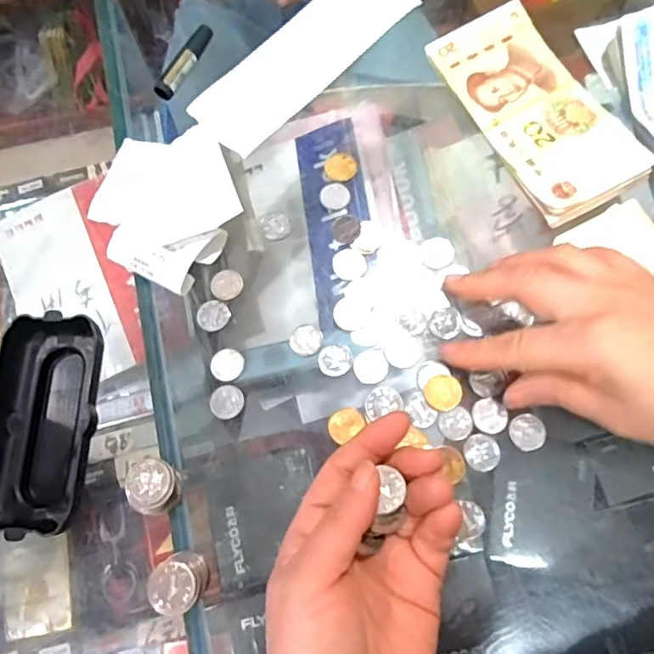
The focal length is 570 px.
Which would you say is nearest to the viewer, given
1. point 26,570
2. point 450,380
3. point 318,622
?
point 318,622

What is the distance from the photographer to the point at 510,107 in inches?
14.04

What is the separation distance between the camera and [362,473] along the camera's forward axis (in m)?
0.25

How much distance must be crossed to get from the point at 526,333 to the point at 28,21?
1.50 meters

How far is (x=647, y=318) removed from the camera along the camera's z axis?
0.820 feet

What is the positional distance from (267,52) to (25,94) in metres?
1.22

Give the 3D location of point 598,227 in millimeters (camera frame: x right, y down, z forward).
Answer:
(162, -60, 338)

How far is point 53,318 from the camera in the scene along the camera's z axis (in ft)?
0.99

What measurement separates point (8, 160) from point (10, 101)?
0.37 m

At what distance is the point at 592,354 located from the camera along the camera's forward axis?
247 mm

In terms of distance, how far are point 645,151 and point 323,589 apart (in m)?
0.30

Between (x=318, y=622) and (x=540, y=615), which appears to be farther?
(x=540, y=615)

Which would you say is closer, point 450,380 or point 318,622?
point 318,622

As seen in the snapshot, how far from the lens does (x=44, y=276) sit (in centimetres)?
52.4

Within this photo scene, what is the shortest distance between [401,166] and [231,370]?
328 mm

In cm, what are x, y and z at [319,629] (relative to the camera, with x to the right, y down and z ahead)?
(-0.3, 11.3, 21.1)

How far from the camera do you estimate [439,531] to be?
24.2 cm

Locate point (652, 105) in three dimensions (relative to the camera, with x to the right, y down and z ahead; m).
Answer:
(0.200, -0.136, 0.347)

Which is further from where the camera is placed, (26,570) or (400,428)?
(26,570)

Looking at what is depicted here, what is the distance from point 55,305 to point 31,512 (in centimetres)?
26.6

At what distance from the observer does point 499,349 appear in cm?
28.1

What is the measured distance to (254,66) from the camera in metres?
0.39

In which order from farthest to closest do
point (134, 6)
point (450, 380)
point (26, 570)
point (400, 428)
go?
point (134, 6)
point (26, 570)
point (450, 380)
point (400, 428)
